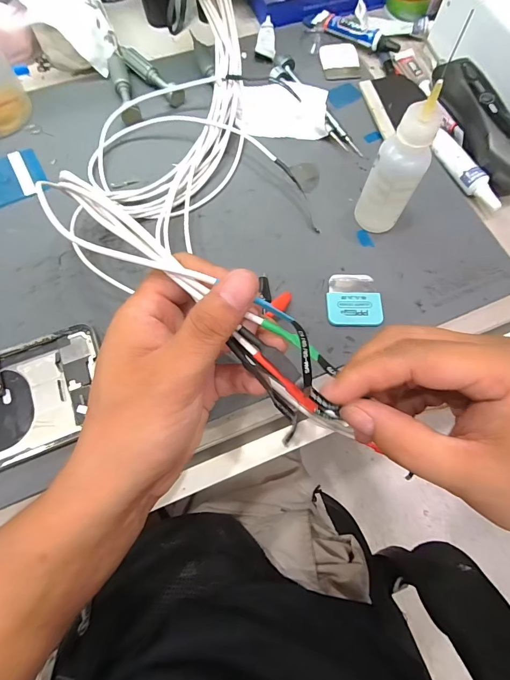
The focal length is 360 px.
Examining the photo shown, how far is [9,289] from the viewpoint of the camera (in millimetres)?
267

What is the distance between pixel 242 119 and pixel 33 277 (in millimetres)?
224

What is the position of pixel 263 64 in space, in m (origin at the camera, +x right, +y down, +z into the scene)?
(0.008, -0.274, 0.358)

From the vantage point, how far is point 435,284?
10.78 inches

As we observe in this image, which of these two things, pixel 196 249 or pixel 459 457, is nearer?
pixel 459 457

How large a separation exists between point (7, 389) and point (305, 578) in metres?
0.360

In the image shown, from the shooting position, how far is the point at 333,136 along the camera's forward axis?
317 mm

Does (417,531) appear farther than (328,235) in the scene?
Yes

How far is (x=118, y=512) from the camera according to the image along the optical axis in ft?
0.498

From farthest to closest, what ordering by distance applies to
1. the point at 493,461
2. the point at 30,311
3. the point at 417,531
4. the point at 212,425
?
the point at 417,531 > the point at 30,311 > the point at 212,425 > the point at 493,461

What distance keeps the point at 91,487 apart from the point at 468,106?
0.393 m

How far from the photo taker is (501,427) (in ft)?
0.435

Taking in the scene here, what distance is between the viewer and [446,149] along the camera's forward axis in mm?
308

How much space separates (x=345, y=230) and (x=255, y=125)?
0.436 ft

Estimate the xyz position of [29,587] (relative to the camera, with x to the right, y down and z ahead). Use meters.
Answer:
(-0.095, 0.104, 0.151)

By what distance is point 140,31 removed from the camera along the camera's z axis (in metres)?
0.375

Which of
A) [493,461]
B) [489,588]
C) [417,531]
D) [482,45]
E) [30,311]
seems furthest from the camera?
[417,531]

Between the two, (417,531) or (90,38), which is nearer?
(90,38)

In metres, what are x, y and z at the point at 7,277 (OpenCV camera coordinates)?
(-0.186, -0.047, 0.270)

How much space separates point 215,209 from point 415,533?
963 millimetres

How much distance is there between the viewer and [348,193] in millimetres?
301

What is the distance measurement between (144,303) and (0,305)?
17.0 cm

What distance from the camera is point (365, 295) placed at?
0.266m
